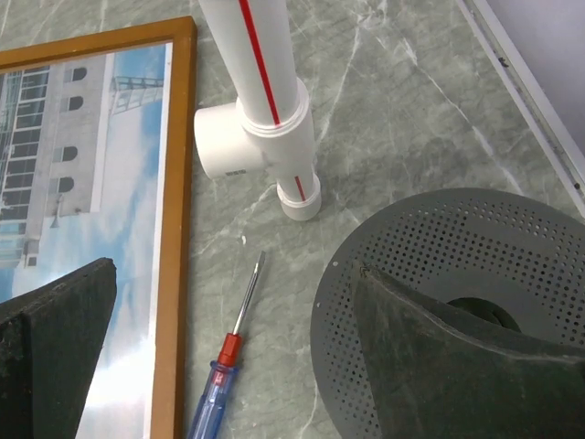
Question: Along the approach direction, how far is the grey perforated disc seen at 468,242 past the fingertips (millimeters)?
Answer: 70 mm.

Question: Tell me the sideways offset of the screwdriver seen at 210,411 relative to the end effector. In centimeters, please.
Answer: 2.2 cm to the left.

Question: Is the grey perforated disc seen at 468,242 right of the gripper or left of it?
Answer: Right.

